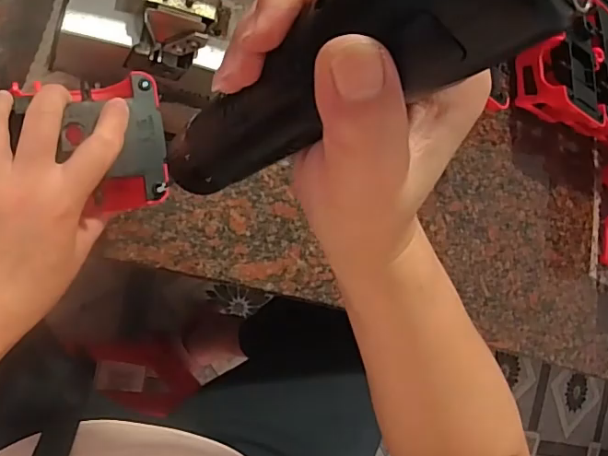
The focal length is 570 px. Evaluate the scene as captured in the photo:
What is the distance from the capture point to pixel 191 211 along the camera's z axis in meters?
0.414

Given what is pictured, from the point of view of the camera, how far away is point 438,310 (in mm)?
249

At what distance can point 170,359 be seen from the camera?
882 millimetres

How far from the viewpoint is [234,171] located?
0.244 m

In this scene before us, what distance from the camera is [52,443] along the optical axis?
0.343 m

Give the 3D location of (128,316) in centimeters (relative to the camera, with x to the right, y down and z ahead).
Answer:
(-33.2, 16.6, 103.1)

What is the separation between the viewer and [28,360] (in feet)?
1.445

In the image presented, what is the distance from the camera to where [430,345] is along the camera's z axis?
254 millimetres

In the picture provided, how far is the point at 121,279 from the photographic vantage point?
100.2 cm

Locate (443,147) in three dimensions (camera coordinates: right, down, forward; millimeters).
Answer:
(44, -26, 173)

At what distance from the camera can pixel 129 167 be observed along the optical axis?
310 mm
